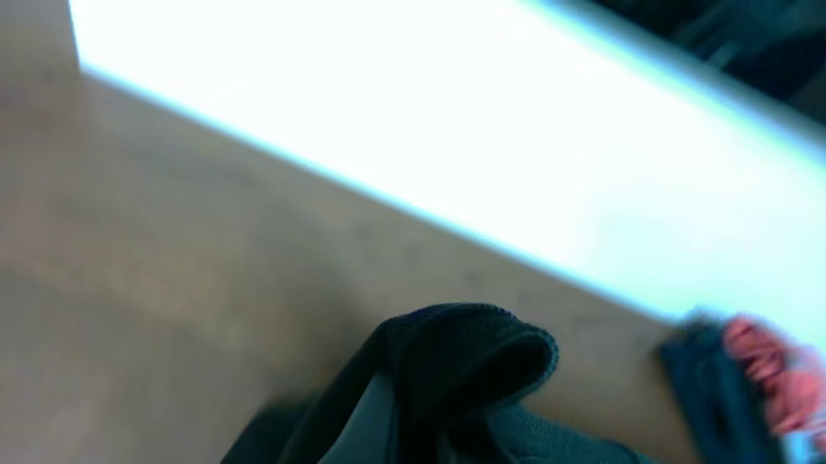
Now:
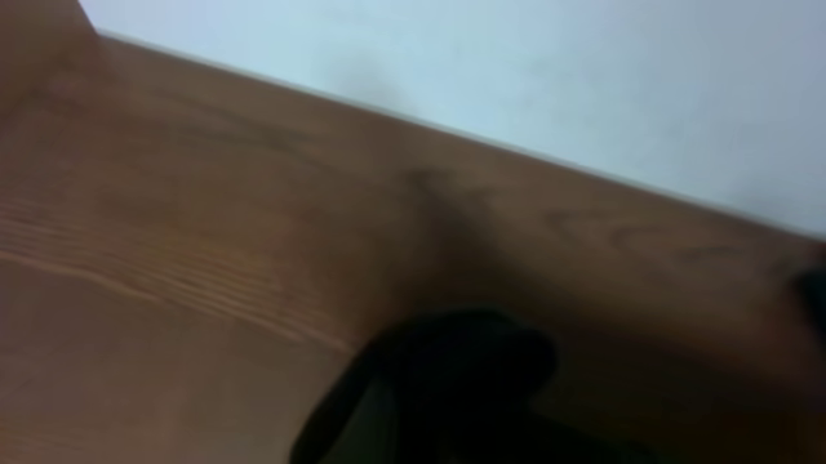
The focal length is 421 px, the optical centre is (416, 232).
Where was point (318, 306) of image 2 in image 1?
[261, 327]
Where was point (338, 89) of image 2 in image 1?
[300, 157]
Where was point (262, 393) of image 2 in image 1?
[197, 399]
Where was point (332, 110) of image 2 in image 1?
[292, 173]
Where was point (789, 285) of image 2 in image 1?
[647, 354]
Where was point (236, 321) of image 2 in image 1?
[180, 331]
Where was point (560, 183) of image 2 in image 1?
[476, 256]
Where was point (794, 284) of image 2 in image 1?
[651, 353]
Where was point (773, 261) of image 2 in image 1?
[636, 335]
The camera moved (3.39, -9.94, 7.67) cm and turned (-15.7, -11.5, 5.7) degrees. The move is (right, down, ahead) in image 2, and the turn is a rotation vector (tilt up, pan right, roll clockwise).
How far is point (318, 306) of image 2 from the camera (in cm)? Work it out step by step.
In image 1: (261, 327)
Lens distortion: small
Corrected for the turn = (261, 327) rotated by (15.7, 11.5, -5.7) degrees = (358, 218)
Parallax in y = 218 − 306 = -88 px
Pixels from centre = 218 − 232 = -14 px
Depth = (focal length × move down − pixels from centre × move ahead) / parallax = (421 × (-9.94) − (-14) × 7.67) / (-88) = (-4184.74 − (-107.38)) / (-88) = -4077.36 / (-88) = 46.3 cm
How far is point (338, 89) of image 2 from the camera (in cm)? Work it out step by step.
In image 1: (300, 157)
Lens distortion: small
Corrected for the turn = (300, 157) rotated by (15.7, 11.5, -5.7) degrees = (368, 43)
Parallax in y = 43 − 89 = -46 px
Pixels from centre = 43 − 232 = -189 px
Depth = (focal length × move down − pixels from centre × move ahead) / parallax = (421 × (-9.94) − (-189) × 7.67) / (-46) = (-4184.74 − (-1449.63)) / (-46) = -2735.11 / (-46) = 59.5 cm
